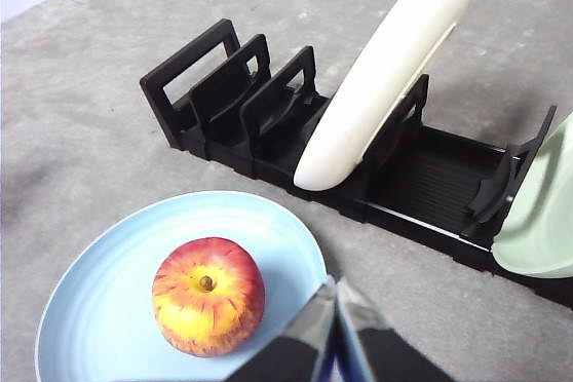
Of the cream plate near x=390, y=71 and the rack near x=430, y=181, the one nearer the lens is the cream plate.
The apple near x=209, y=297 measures 6.7 cm across.
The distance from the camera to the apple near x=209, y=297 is 27.5 cm.
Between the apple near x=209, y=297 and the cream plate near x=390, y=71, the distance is 16.6 cm.
